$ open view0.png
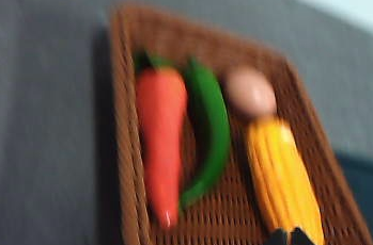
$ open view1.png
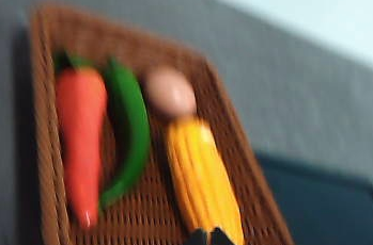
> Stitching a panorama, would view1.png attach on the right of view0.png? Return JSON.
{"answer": "yes"}
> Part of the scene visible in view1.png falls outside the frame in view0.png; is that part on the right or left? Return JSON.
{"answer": "right"}
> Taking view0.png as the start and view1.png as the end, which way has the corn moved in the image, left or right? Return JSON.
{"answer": "left"}
